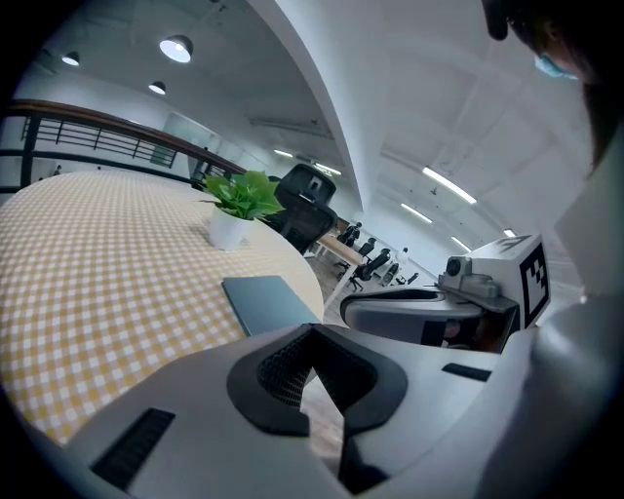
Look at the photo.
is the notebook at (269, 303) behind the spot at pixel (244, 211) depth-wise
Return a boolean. false
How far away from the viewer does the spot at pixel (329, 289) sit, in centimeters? ~236.5 cm
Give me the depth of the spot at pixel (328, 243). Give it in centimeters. ~160.8 cm
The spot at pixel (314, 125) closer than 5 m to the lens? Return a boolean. true
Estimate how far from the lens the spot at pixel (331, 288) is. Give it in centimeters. ~245.8 cm
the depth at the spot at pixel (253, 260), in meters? ~0.384 m
